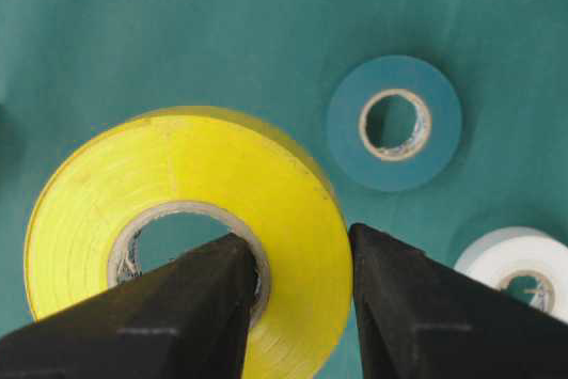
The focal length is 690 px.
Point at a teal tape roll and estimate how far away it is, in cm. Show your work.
Location: (399, 168)
Endpoints: (394, 56), (394, 190)
Size in pixels = 190 − 56 = 134 px
Physical size ≈ 6.9 cm
Depth = focal length × physical size ÷ size in pixels = 690 × 6.9 ÷ 134 = 35.5 cm
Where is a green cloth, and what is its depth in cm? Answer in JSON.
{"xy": [93, 40], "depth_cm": 34.1}
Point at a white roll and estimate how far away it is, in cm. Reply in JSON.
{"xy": [508, 253], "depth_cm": 37.7}
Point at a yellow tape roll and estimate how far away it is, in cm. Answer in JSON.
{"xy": [178, 157], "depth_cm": 13.2}
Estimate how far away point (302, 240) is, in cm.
14.1
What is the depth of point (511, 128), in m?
0.375
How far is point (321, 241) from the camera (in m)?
0.142
